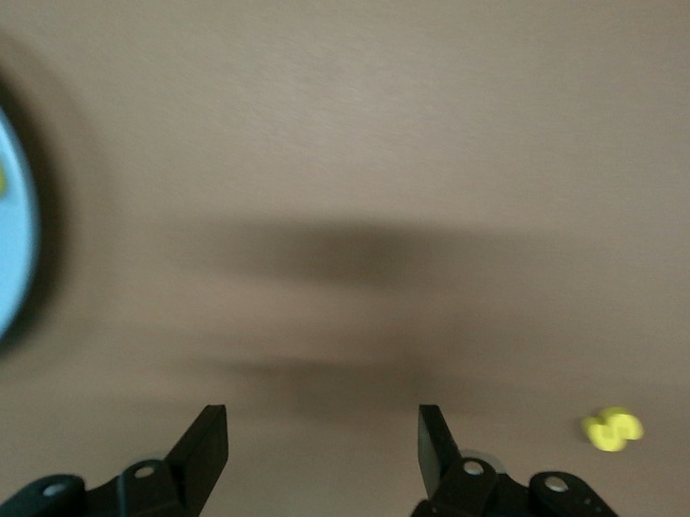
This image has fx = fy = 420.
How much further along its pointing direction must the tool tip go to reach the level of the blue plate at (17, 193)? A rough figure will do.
The blue plate at (17, 193) is 4 centimeters ahead.
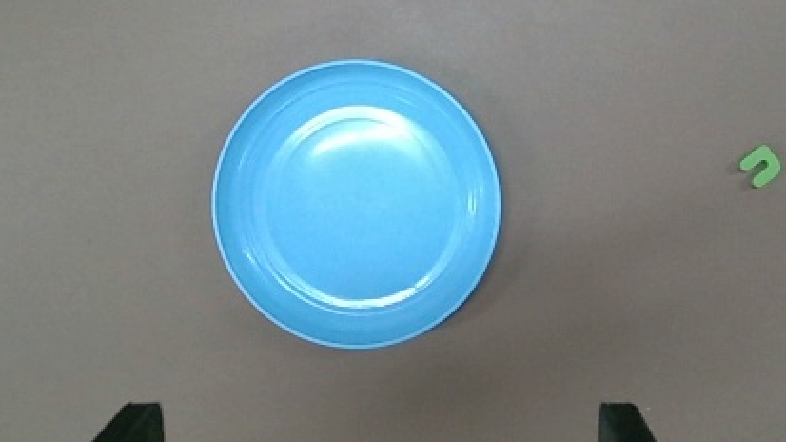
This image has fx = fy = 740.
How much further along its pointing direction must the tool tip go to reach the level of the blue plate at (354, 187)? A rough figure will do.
The blue plate at (354, 187) is 36 centimeters ahead.
